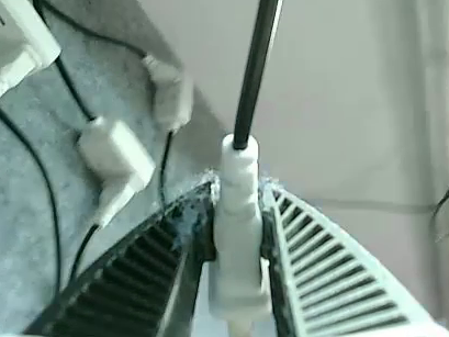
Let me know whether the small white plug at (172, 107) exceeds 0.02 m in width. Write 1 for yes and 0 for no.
1
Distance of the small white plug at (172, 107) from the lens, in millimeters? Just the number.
417
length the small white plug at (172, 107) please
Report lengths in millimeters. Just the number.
59
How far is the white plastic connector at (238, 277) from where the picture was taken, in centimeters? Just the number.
11.8
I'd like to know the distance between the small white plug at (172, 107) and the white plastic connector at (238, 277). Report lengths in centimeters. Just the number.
31.1
